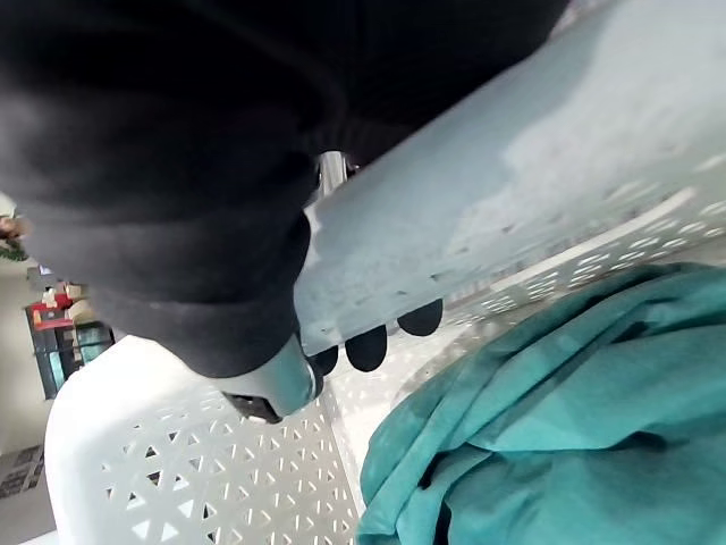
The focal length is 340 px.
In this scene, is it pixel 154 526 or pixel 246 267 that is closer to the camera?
pixel 246 267

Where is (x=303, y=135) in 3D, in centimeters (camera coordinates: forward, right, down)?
(5.2, -0.7, -2.3)

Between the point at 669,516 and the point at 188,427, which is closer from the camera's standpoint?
the point at 669,516

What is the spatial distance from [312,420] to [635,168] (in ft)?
0.84

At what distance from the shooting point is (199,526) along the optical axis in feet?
0.53

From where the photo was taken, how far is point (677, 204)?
3.80 inches

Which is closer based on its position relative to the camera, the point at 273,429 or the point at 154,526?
the point at 154,526

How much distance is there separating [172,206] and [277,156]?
0.052 feet

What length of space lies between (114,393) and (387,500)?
0.13 metres

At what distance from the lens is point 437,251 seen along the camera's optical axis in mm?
78

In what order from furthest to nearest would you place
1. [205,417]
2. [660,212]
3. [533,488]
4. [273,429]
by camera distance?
[273,429]
[205,417]
[533,488]
[660,212]

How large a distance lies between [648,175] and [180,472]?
200 millimetres

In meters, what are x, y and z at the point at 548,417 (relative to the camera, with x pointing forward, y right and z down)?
(0.138, 0.079, 0.053)

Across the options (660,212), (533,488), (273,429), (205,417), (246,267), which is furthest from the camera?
(273,429)

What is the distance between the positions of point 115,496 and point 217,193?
154mm

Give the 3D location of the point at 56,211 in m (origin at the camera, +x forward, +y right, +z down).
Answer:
(0.044, -0.038, -0.009)

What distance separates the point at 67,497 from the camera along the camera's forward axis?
0.13m

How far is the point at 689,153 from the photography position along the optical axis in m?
0.06

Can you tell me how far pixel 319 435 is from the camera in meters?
0.27

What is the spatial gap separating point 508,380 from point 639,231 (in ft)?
0.26

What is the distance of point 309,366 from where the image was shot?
0.10 m

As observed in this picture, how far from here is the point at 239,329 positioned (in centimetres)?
6.5

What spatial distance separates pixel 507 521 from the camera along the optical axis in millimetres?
138
